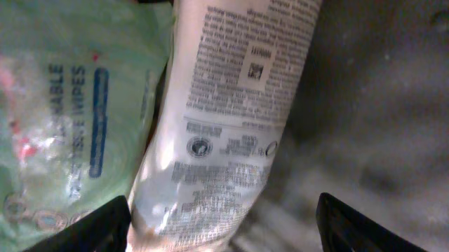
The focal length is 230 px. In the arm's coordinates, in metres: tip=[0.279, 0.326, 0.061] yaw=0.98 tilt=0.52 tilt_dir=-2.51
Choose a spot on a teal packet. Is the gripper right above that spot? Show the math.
Teal packet: at (85, 47)
Where the gripper would land: (222, 207)
Gap right in the picture ~ -0.041 m
Gap up in the picture ~ 0.063 m
Picture right, in the arm's axes = (cos(yaw), sin(yaw)) = (cos(0.98), sin(0.98)) = (0.557, 0.830)
Picture up, in the arm's axes = (-sin(yaw), cos(yaw)) = (-0.830, 0.557)
Move = gap right * picture right + gap up * picture up = -0.041 * (0.557, 0.830) + 0.063 * (-0.830, 0.557) = (-0.075, 0.001) m
Target = tip + move = (0.279, 0.326) + (-0.075, 0.001) = (0.204, 0.327) m
Distance to move = sqrt((-0.075)**2 + 0.001**2) = 0.075 m
Lined up (within 0.02 m)? 0.075 >= 0.02, so no
